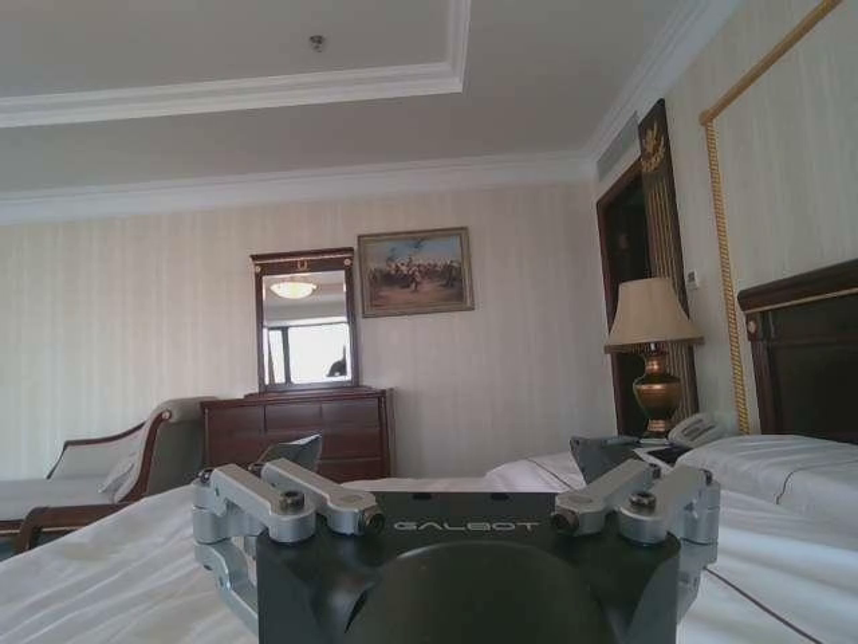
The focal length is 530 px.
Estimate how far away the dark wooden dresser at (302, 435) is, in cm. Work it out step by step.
Real size ≈ 112.1 cm
Edges: (206, 441), (393, 431)
Size in the image = √((393 − 206)² + (441 − 431)²) = 187 px
Distance = focal length × real size ÷ size in the image = 530 × 112.1 ÷ 187 = 317.7 cm
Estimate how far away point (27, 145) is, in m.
3.004
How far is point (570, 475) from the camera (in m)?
1.194
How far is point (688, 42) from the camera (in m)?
2.268
